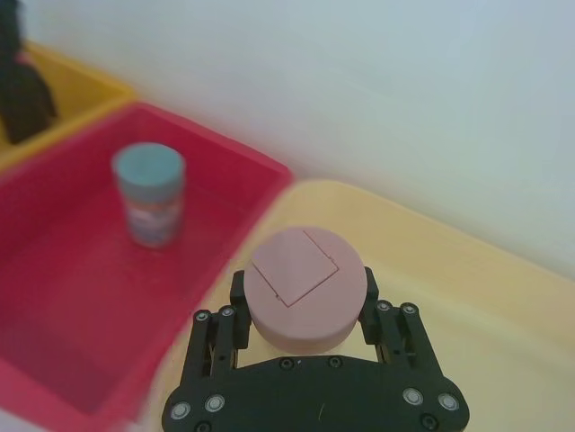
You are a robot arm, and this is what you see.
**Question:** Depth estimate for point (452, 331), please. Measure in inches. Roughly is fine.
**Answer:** Point (452, 331) sits about 12 inches away.

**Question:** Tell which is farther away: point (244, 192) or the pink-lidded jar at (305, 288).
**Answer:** Point (244, 192), by depth.

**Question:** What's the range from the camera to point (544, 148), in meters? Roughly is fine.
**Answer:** Approximately 0.26 meters.

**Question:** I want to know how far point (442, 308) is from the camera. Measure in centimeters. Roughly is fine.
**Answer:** Point (442, 308) sits about 33 centimeters away.

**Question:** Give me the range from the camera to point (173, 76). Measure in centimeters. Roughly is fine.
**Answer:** Point (173, 76) sits about 36 centimeters away.

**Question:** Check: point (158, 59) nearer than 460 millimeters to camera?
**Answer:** Yes.

